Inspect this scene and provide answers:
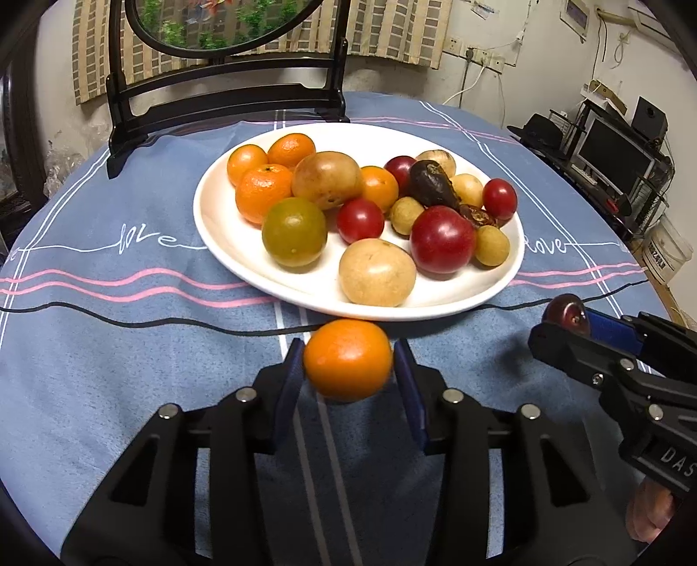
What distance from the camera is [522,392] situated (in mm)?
125

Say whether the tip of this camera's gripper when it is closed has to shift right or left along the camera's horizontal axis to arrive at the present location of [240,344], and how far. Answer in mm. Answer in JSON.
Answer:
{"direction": "left", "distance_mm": 56}

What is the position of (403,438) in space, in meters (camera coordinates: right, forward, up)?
(0.026, 0.109, -0.077)

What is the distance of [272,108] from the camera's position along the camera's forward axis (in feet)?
1.09

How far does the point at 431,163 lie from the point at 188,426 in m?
0.20

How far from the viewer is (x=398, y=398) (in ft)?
0.40

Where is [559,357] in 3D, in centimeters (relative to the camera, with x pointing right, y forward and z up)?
(8.9, 8.3, -3.4)

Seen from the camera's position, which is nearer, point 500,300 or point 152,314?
point 152,314

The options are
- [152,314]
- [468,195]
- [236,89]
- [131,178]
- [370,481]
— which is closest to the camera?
[370,481]

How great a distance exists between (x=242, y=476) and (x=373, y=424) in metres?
0.08

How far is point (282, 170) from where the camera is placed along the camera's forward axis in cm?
16.7

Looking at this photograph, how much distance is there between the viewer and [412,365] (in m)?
0.10

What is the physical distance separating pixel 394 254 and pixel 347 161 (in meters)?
0.07

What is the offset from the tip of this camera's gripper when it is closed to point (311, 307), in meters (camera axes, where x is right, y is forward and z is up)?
(-0.015, -0.019, 0.021)

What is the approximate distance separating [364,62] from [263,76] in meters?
0.38

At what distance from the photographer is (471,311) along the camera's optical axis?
15.9 cm

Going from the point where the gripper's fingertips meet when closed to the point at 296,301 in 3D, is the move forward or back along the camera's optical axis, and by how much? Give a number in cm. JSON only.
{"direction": "back", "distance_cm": 1.9}

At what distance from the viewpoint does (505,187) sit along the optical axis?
0.17 m

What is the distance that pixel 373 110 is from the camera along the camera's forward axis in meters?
0.41

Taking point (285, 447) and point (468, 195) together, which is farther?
point (468, 195)

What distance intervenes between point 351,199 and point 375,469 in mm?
153

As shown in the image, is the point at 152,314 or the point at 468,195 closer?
the point at 152,314

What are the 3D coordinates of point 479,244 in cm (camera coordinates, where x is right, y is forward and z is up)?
(8.4, 15.6, 2.0)

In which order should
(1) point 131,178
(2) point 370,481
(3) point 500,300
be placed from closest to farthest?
(2) point 370,481 → (3) point 500,300 → (1) point 131,178

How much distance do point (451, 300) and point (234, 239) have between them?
0.457ft

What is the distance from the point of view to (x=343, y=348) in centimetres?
10.2

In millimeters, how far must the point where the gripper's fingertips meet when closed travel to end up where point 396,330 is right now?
31
